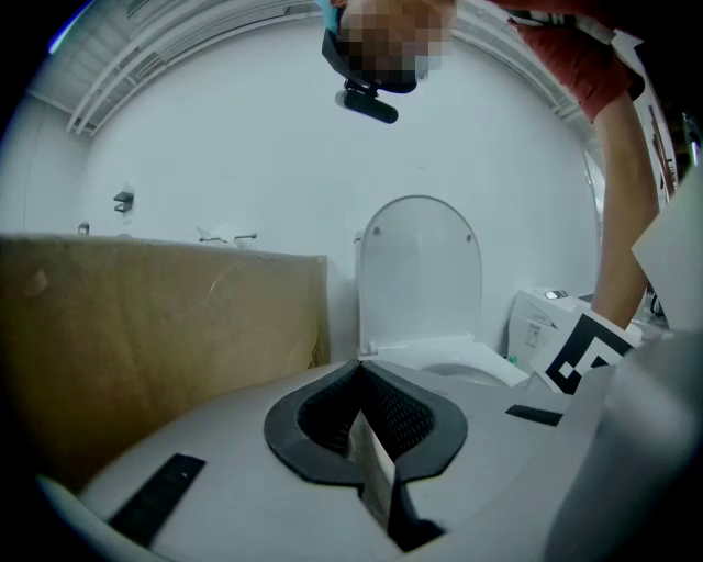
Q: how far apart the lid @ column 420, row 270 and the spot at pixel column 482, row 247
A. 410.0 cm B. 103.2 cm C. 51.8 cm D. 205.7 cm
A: C
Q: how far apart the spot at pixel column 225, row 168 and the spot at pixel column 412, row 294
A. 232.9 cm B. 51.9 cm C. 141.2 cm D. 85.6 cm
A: D
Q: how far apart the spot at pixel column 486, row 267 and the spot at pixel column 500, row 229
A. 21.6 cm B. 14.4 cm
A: A
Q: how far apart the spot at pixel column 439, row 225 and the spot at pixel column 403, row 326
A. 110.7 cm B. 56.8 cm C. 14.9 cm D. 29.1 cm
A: D
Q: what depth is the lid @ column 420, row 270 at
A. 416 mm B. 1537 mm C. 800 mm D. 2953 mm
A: A
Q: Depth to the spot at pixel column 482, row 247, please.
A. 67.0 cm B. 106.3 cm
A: A
